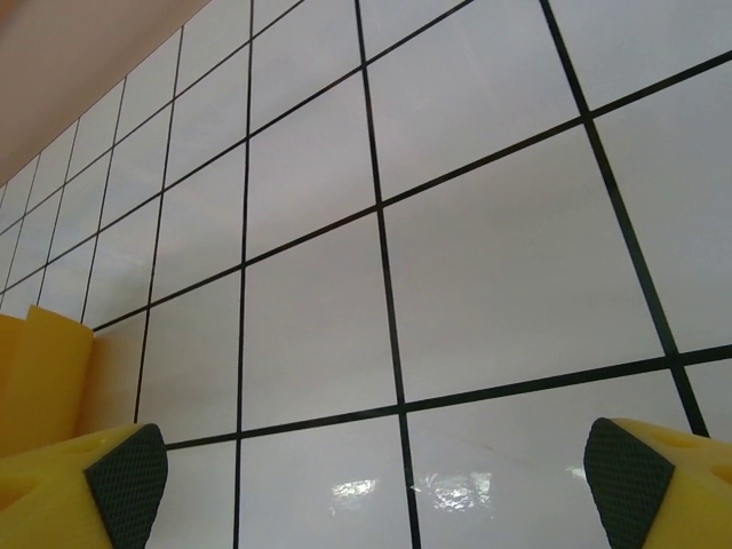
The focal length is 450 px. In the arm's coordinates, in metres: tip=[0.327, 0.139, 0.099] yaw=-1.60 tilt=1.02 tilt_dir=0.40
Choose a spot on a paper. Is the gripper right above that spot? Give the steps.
Paper: at (40, 366)
Spot straight below the gripper: (515, 458)
Offset right in the image ≈ -0.309 m
Offset up in the image ≈ 0.069 m
Image right, in the arm's axes = (cos(yaw), sin(yaw)) = (cos(-1.60), sin(-1.60)) = (-0.029, -1.000)
Image up, in the arm's axes = (-sin(yaw), cos(yaw)) = (1.000, -0.029)
Move = offset right * image right + offset up * image up = -0.309 * (-0.029, -1.000) + 0.069 * (1.000, -0.029) = (0.078, 0.307) m
Goal = tip + move = (0.327, 0.139) + (0.078, 0.307) = (0.405, 0.446) m
Length of the move = sqrt(0.078^2 + 0.307^2) = 0.317 m
Lined up (within 0.02 m)? 0.317 >= 0.02, so no
